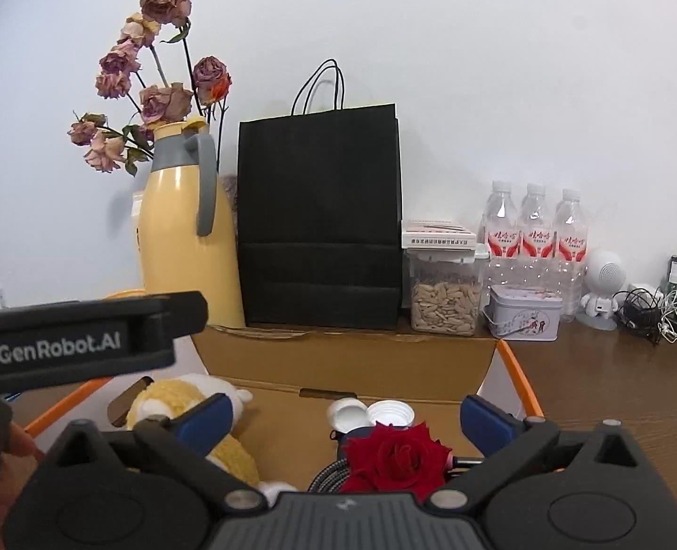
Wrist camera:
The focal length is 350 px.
[request] delta depth the spot at pixel (274, 255) vs the spot at pixel (293, 456)?
[reply] Estimated 28 cm.
[request] Need depth of the spot at pixel (561, 322) from the camera.
[reply] Looks like 50 cm.
[request] Determine the distance from the spot at pixel (274, 255) to the spot at pixel (421, 191).
[reply] My estimate is 26 cm.
[request] Where along the depth axis is the spot at pixel (462, 66), counting from the camera?
[reply] It's about 50 cm away.
